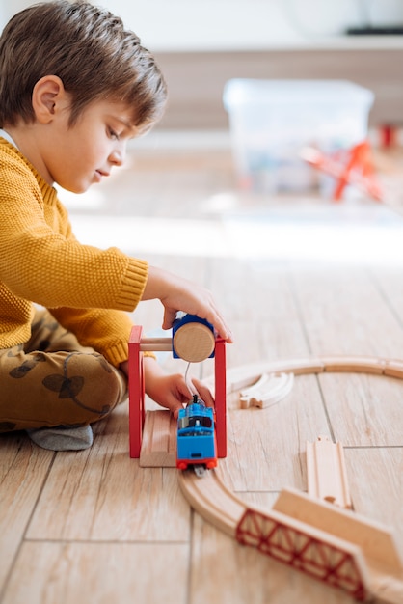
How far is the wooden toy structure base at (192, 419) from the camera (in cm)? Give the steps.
Opposite edges: (182, 316), (184, 469)
Real size: about 18.1 cm
Size in the image = sqrt((184 - 182)^2 + (469 - 316)^2) = 153 px
Focal length: about 750 px
Depth = focal length * real size / size in the image = 750 * 18.1 / 153 = 88.7 cm
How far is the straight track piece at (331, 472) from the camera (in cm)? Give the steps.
Opposite edges: (324, 437), (332, 503)
Real size: about 7.6 cm
Size in the image = sqrt((332 - 324)^2 + (503 - 437)^2) = 66 px
Depth = focal length * real size / size in the image = 750 * 7.6 / 66 = 86.4 cm
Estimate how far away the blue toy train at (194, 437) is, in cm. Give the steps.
Opposite edges: (194, 395), (198, 465)
Real size: about 8.0 cm
Size in the image = sqrt((198 - 194)^2 + (465 - 395)^2) = 70 px
Depth = focal length * real size / size in the image = 750 * 8.0 / 70 = 85.7 cm
